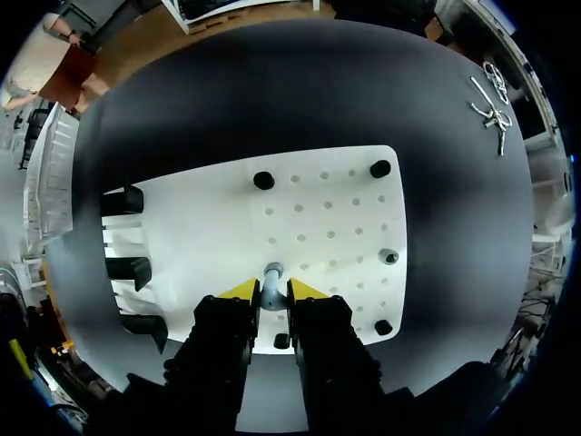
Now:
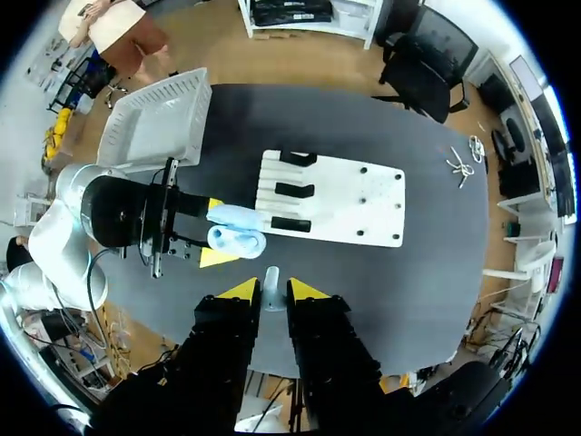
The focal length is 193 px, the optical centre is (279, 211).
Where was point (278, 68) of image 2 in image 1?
hidden
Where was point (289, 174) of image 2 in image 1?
[127, 234]
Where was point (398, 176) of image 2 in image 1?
[383, 167]
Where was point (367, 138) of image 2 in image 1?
[273, 90]
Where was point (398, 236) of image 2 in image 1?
[390, 322]
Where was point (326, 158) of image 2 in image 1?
[172, 178]
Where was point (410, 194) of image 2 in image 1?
[419, 205]
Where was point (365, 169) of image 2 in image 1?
[263, 176]
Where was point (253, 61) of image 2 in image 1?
hidden
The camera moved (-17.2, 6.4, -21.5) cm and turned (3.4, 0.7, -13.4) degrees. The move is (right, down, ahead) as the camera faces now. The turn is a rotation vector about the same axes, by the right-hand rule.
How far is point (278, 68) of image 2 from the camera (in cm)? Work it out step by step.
Match in image 1: hidden, so can't triangulate
Depth ≈ 123.2 cm
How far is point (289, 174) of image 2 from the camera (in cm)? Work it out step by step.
Match in image 1: (127, 234)
Lens distortion: too large to triangulate
Depth ≈ 35.7 cm
